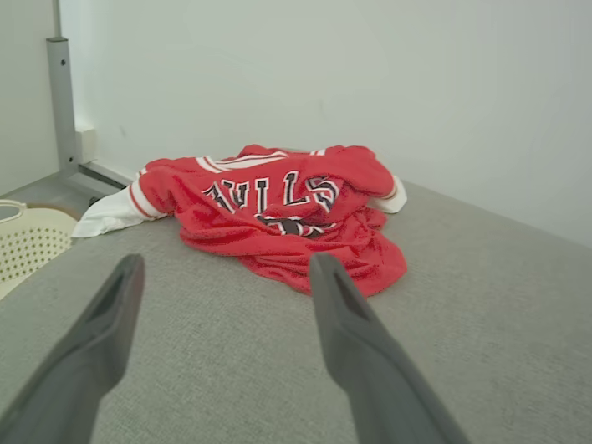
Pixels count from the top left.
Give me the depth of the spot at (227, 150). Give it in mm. 844
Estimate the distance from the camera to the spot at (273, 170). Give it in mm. 405
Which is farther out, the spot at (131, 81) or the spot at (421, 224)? spot at (131, 81)
